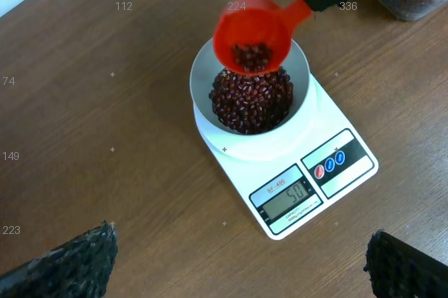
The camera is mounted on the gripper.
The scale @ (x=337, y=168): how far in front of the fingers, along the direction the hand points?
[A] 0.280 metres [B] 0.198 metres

B

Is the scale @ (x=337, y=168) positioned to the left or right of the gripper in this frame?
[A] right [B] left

A

